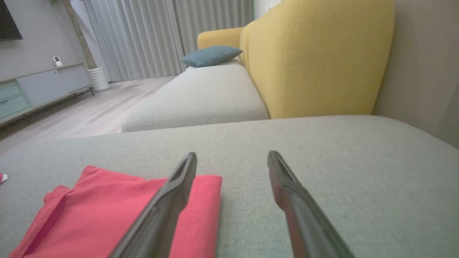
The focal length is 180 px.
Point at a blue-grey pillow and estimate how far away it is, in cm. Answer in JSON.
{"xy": [208, 56], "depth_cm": 158.5}
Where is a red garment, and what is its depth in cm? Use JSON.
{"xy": [88, 213], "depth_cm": 18.7}
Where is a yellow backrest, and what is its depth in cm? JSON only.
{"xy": [319, 40], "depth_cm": 44.6}
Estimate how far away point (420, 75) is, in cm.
40.7
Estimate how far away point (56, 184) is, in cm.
28.3
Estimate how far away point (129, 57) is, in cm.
349.1
